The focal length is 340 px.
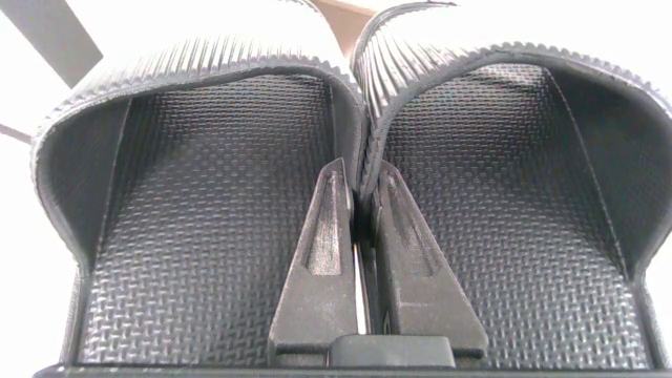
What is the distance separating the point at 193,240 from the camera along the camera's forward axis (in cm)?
13.9

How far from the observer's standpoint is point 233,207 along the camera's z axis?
145 mm

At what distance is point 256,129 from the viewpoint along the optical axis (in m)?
0.157

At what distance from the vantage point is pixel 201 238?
0.139 meters

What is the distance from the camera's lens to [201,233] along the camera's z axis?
0.459ft

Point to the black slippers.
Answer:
(210, 180)

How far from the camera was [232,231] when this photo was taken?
0.141m
